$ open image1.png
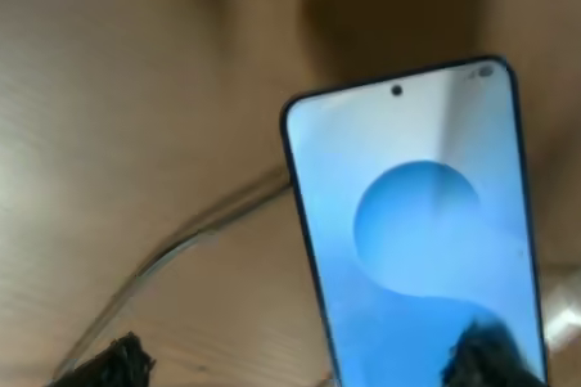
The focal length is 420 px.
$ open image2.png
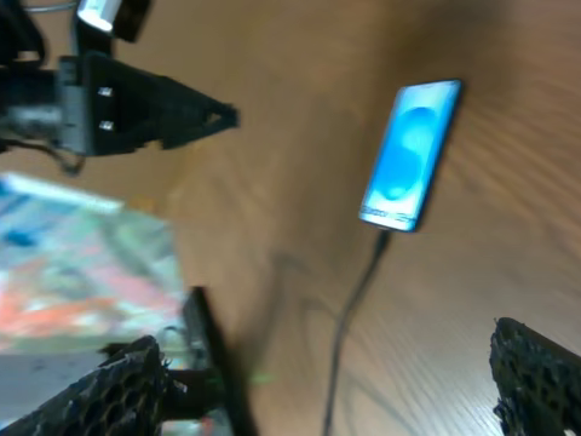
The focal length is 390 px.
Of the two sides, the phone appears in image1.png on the right.
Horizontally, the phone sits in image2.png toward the right.
